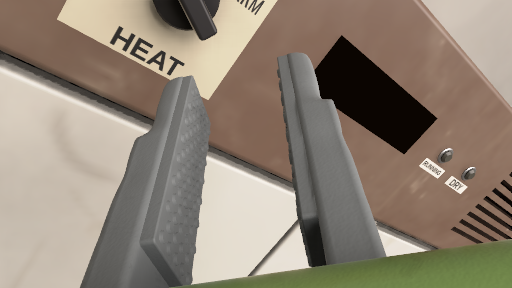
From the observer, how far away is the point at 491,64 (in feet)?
3.786

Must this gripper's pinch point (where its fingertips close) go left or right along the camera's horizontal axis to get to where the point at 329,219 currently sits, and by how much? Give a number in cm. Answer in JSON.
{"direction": "right", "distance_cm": 1.9}

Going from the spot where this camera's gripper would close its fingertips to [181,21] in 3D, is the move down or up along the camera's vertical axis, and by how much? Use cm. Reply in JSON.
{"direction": "up", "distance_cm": 3.6}

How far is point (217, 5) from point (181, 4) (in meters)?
0.027

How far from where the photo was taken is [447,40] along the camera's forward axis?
265mm

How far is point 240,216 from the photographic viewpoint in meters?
0.291

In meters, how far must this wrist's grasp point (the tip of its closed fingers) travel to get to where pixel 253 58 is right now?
0.084

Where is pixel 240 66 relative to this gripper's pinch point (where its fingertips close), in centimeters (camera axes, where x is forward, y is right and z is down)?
(8.0, -0.4, -2.0)

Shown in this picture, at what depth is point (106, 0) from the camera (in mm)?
181

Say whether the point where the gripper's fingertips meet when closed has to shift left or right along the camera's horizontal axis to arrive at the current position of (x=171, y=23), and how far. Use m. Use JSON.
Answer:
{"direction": "left", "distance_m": 0.038}

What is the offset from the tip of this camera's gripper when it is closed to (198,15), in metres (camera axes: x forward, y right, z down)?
(0.028, -0.021, -0.033)

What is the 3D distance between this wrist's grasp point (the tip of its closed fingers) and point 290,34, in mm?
92

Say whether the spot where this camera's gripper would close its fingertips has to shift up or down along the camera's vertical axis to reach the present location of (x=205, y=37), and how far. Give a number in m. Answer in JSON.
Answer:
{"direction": "up", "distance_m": 0.024}

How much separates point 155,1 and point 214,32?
33mm

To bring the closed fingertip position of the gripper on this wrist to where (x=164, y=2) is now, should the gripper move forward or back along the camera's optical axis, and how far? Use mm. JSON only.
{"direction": "forward", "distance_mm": 38}

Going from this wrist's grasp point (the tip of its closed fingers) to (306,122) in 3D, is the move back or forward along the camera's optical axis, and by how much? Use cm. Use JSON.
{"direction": "back", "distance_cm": 5.2}

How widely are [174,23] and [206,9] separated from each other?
0.082 ft

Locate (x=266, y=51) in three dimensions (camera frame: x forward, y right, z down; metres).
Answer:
(0.224, 0.006, -0.056)

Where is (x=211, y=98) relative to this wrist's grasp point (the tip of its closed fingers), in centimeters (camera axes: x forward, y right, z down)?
(8.5, -2.2, -0.1)

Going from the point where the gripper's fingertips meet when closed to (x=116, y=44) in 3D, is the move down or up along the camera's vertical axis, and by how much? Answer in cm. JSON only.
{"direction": "up", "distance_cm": 2.5}
